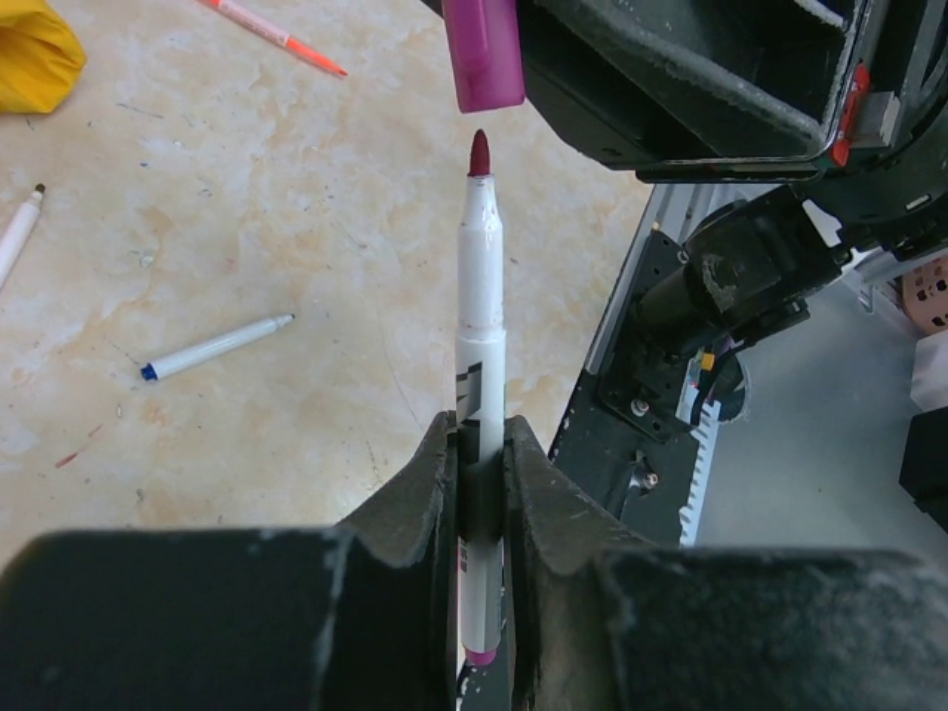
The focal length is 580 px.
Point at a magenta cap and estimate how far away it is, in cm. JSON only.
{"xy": [485, 59], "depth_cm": 8.4}
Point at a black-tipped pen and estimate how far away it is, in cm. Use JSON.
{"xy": [14, 236], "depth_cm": 28.0}
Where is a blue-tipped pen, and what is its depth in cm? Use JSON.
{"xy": [215, 345], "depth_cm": 30.9}
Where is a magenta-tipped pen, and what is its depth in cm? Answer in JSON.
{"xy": [476, 311], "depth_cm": 10.4}
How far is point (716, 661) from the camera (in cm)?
3.1
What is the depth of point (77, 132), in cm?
32.1
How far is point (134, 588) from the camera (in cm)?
3.3
